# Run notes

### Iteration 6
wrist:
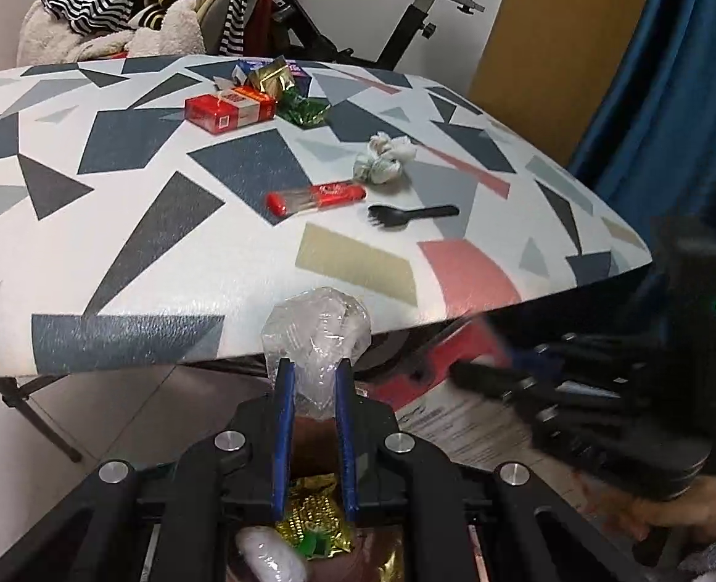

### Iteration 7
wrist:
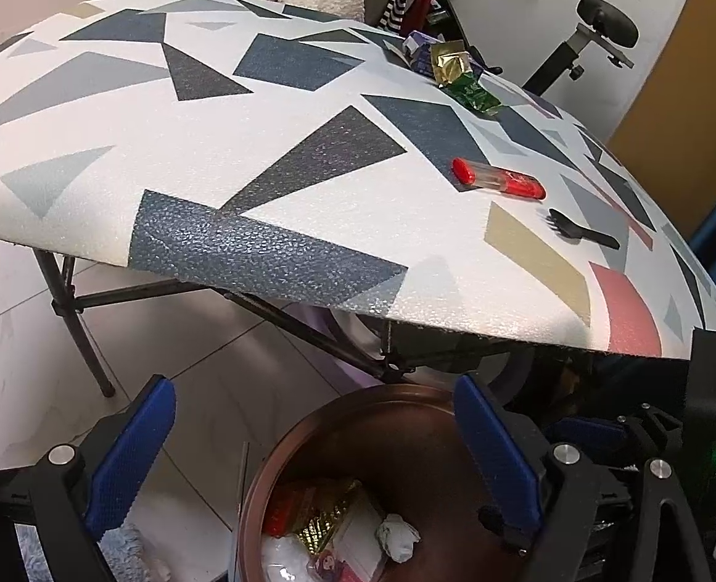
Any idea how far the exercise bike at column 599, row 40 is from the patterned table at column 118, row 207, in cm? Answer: Best guess: 123.5 centimeters.
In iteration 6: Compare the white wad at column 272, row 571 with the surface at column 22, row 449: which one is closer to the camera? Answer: The white wad at column 272, row 571 is nearer the lens.
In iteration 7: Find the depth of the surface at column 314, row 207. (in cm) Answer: 17.1 centimeters or so.
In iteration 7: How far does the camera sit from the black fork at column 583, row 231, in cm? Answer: It's roughly 26.4 centimeters from the lens.
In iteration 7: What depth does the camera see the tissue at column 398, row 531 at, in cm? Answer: I'd say 40.7 centimeters.
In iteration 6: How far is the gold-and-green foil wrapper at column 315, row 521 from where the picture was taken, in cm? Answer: 44.8 centimeters or so.
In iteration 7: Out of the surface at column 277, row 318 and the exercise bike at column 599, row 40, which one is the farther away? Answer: The exercise bike at column 599, row 40 is more distant.
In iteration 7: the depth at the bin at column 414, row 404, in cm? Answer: About 31.6 centimeters.
